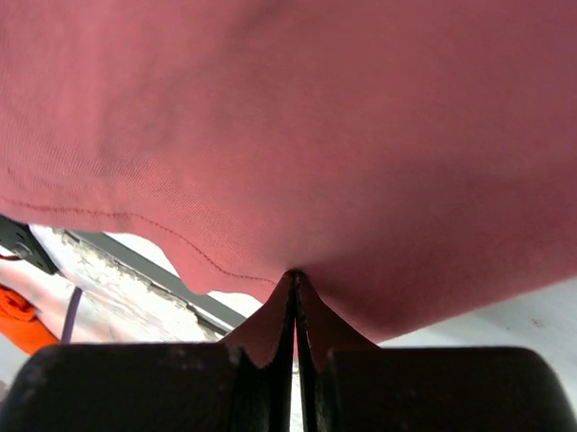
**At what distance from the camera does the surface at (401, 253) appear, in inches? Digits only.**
4.4

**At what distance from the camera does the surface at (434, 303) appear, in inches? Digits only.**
4.7

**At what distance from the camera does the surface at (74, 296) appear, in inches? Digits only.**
12.4

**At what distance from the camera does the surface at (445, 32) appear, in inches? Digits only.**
2.6

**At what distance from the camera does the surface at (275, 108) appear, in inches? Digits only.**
3.8

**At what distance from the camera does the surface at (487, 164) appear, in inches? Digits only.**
3.2

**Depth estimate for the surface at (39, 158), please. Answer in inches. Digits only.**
5.7

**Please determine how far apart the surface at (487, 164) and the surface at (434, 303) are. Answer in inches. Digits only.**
2.2

